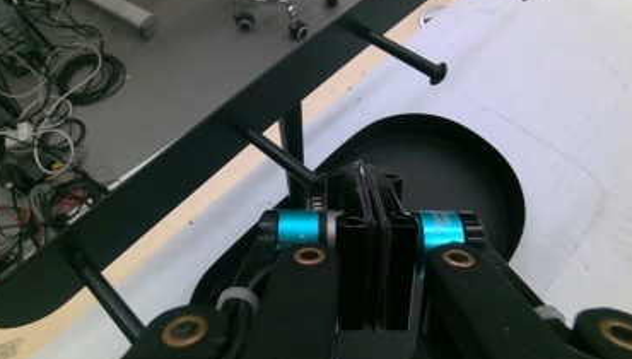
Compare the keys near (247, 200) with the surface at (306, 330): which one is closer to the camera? I'd need a view that shows the keys, and this one doesn't.
At which pixel can you see a crossbar, and how far away, in centimetres? (221, 137), 13 centimeters
What is the depth value of the surface at (55, 264)? Round it. Roughly 11 centimeters.
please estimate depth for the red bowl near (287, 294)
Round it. This image doesn't seem to have a red bowl in it.
What distance separates the surface at (453, 84) from the camera? Round it. It's about 37 centimeters away.
